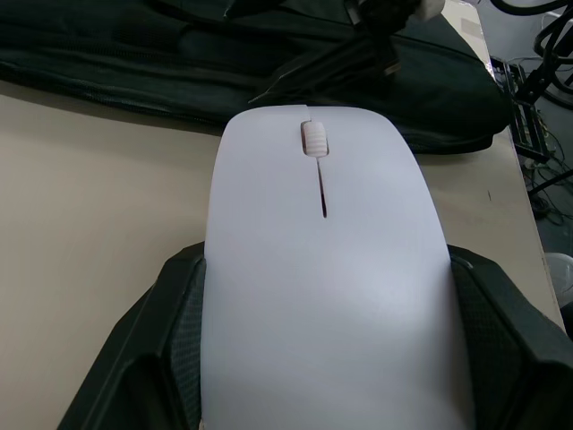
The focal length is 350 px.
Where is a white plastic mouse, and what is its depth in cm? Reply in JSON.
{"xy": [333, 331], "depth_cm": 7.1}
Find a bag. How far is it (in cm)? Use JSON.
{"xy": [156, 57], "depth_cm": 21.9}
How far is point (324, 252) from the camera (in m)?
0.080
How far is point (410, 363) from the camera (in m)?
0.069
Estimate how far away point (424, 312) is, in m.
0.074
